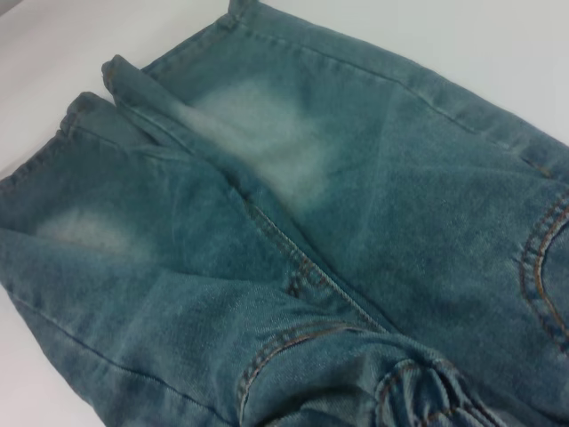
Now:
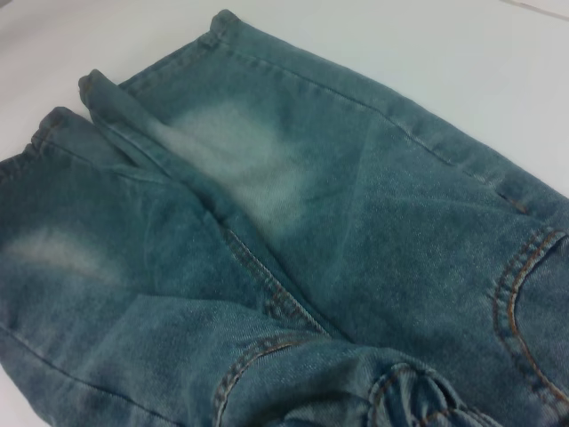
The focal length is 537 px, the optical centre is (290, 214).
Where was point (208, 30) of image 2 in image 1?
[226, 12]
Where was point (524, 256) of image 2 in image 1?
[551, 219]
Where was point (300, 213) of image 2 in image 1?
[323, 187]
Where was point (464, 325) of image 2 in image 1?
[490, 288]
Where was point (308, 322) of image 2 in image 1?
[334, 291]
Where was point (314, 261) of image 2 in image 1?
[338, 232]
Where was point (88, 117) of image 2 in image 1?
[113, 102]
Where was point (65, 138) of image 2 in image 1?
[91, 123]
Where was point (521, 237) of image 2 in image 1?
[547, 201]
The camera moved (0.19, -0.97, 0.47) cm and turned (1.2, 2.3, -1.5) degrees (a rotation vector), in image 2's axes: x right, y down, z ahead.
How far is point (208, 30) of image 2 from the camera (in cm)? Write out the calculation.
Match in image 1: (226, 12)
Lens distortion: small
Without the rotation = (226, 12) rotated by (-1.2, -2.3, 1.5) degrees = (210, 22)
Disparity in y = 22 − 30 = -8 px, too small to triangulate
Depth ≈ 53.8 cm
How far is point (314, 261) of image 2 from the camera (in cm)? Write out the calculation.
Match in image 1: (338, 232)
Lens distortion: small
Without the rotation = (338, 232) rotated by (-1.2, -2.3, 1.5) degrees = (316, 244)
Disparity in y = 244 − 261 = -17 px
Pixels from centre = 244 − 214 = 30 px
Depth = (focal length × move down − pixels from centre × move ahead) ÷ disparity = (537 × (-0.97) − 30 × 0.47) ÷ (-17) = (-520.89 − 14.1) ÷ (-17) = -534.99 ÷ (-17) = 31.5 cm
